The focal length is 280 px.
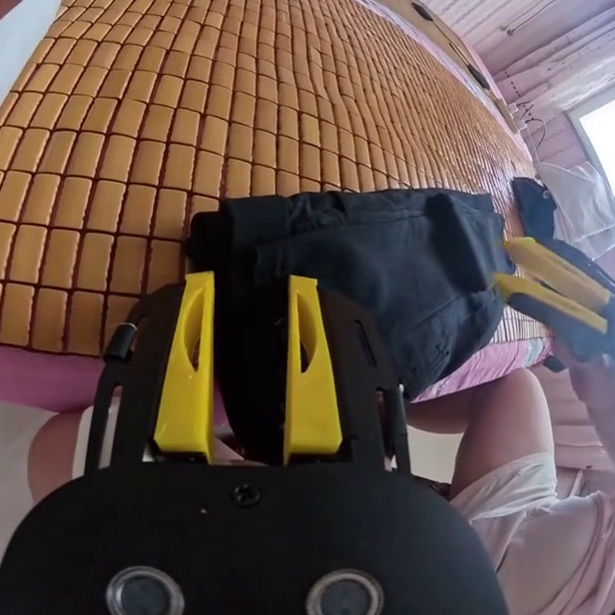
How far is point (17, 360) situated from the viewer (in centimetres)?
13.7

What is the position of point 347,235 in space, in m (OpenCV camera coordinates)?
(0.039, -0.066, 0.255)

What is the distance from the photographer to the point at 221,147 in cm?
24.4

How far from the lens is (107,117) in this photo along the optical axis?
181 mm

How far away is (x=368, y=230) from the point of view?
11.03 inches

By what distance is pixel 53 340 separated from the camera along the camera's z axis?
153 millimetres

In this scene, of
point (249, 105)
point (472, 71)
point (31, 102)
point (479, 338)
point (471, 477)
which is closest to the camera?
point (31, 102)

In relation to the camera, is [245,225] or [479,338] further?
[479,338]

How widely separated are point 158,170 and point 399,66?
2.372 ft

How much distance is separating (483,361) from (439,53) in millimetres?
1274

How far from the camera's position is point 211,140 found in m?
0.238

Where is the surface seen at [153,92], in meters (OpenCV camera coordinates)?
(-0.156, -0.227, 0.207)

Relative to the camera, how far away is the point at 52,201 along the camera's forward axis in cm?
15.5

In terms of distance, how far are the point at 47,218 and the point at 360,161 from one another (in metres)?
0.378

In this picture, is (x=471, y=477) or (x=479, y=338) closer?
(x=479, y=338)

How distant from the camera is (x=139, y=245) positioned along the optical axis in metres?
0.196

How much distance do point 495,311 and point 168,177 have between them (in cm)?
51.5

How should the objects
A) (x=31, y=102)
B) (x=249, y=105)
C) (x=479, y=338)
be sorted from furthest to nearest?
(x=479, y=338) > (x=249, y=105) > (x=31, y=102)

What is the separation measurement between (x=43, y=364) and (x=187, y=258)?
150 millimetres

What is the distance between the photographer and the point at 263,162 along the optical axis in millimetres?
270

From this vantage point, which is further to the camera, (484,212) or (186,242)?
(484,212)

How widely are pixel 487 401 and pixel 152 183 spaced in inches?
33.64

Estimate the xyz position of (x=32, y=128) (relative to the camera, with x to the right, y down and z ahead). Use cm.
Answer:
(-25.2, -16.3, 13.9)
